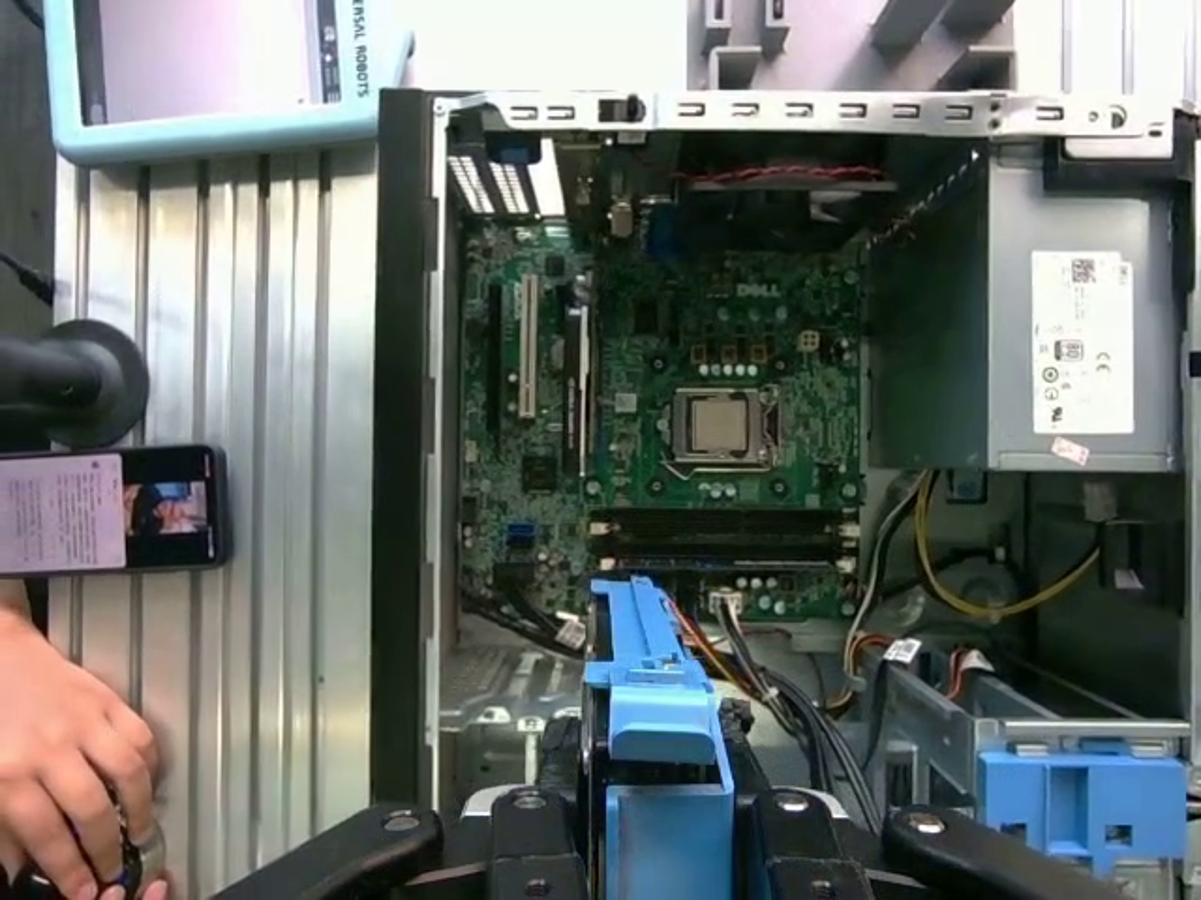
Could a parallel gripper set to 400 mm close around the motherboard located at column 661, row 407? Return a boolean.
true

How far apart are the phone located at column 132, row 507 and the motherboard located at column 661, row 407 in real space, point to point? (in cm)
33.8 cm

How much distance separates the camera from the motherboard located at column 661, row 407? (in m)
0.455 m

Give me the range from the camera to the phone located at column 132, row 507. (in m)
0.464 m

